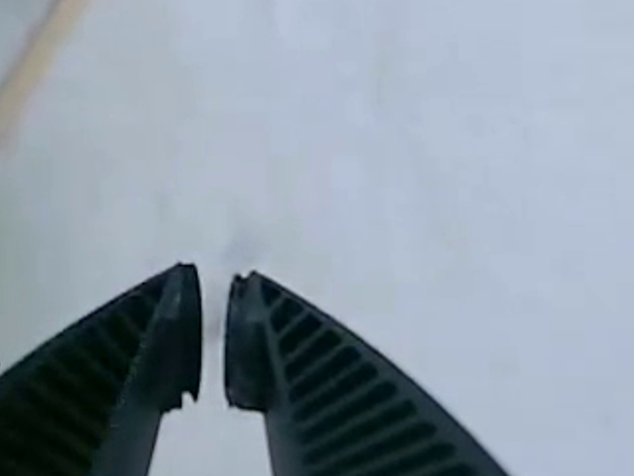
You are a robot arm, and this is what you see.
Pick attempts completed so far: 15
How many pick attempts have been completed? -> 15 attempts
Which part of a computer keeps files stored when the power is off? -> The storage drive, such as an SSD
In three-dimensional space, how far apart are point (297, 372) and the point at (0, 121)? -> 12.1cm
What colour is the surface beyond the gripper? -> The surface is a pale bluish white.
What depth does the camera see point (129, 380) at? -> 11.0cm
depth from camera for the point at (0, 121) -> 20.2cm
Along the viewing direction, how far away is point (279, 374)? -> 11.4cm
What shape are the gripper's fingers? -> Tapered, with curved outer edges
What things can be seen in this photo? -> Two ribbed gripper fingers, a pale surface and a blurry tan strip in the top left corner are in view.
